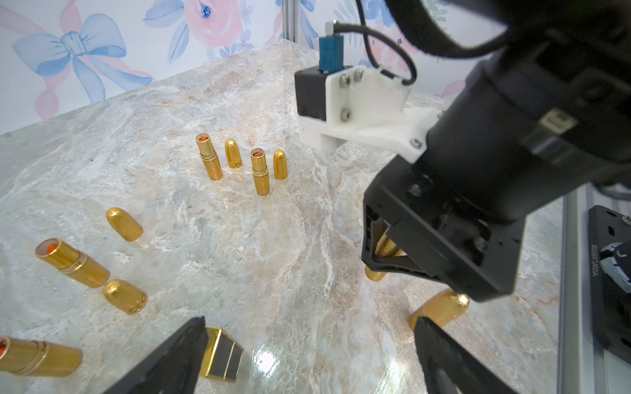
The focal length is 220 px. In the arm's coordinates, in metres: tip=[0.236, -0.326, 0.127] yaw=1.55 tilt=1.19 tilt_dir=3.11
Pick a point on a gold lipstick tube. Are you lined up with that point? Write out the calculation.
Gold lipstick tube: at (73, 263)
Going straight down, the gripper lands at: (305, 364)
Offset right in the image ≈ -0.198 m
Offset up in the image ≈ 0.059 m
Image right, in the arm's axes = (cos(yaw), sin(yaw)) = (cos(1.55), sin(1.55)) = (0.021, 1.000)
Image up, in the arm's axes = (-sin(yaw), cos(yaw)) = (-1.000, 0.021)
Move = offset right × image right + offset up × image up = -0.198 × (0.021, 1.000) + 0.059 × (-1.000, 0.021) = (-0.063, -0.197) m
New position = tip + move = (0.236, -0.326) + (-0.063, -0.197) = (0.173, -0.523) m
Distance to move = √((-0.063)² + (-0.197)²) = 0.207 m
Lined up (within 0.02 m)? 0.207 ≥ 0.02, so no
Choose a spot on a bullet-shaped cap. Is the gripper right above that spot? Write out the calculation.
Bullet-shaped cap: at (121, 220)
Going straight down, the gripper lands at: (305, 364)
Offset right in the image ≈ -0.191 m
Offset up in the image ≈ 0.109 m
Image right, in the arm's axes = (cos(yaw), sin(yaw)) = (cos(1.55), sin(1.55)) = (0.021, 1.000)
Image up, in the arm's axes = (-sin(yaw), cos(yaw)) = (-1.000, 0.021)
Move = offset right × image right + offset up × image up = -0.191 × (0.021, 1.000) + 0.109 × (-1.000, 0.021) = (-0.113, -0.189) m
New position = tip + move = (0.236, -0.326) + (-0.113, -0.189) = (0.123, -0.515) m
Distance to move = √((-0.113)² + (-0.189)²) = 0.220 m
Lined up (within 0.02 m)? 0.220 ≥ 0.02, so no
